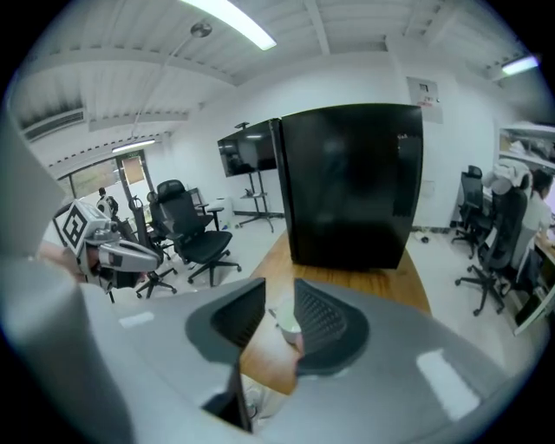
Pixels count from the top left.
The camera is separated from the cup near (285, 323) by 216 millimetres.
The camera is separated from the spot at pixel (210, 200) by 3176 millimetres.
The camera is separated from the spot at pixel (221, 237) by 1364 millimetres.
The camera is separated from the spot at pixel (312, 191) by 340 millimetres.
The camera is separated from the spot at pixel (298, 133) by 287 millimetres.
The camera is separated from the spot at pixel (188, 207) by 1346 millimetres.
